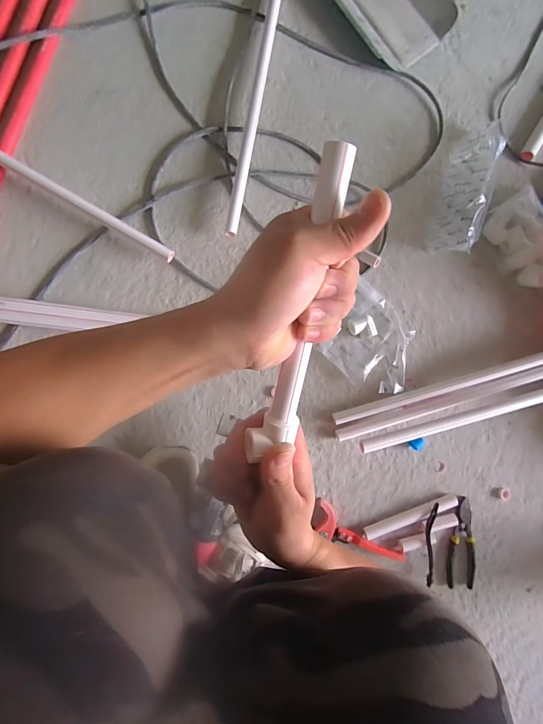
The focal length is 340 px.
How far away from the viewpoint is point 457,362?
633 millimetres

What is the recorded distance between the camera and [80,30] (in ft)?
1.892

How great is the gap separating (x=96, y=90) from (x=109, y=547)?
2.386 feet

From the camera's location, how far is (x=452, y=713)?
0.158 m

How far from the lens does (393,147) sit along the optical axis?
2.101ft

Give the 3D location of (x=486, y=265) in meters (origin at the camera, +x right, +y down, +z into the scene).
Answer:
(0.406, -0.183, 0.649)

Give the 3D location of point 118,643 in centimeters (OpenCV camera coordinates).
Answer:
(-5.9, 10.8, 13.2)

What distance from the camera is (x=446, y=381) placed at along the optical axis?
62.4 cm

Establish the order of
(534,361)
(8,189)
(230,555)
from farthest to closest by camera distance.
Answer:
1. (534,361)
2. (8,189)
3. (230,555)

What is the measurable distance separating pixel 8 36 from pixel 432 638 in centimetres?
94.0

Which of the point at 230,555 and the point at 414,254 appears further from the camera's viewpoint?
the point at 414,254

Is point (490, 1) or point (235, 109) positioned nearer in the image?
point (235, 109)

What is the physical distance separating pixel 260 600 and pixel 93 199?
0.632m

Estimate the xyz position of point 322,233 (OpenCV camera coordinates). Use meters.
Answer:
(0.031, -0.079, 0.211)

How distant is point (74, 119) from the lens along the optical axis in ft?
1.893

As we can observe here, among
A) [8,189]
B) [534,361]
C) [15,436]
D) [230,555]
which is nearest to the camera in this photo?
[15,436]

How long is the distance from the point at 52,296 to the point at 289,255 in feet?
1.713

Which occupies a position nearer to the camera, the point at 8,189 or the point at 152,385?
the point at 152,385

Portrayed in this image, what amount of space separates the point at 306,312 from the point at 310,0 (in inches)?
28.74

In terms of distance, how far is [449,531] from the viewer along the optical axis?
61.7 centimetres

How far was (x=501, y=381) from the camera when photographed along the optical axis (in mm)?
611

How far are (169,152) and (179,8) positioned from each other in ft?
0.867

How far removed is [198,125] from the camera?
601 mm
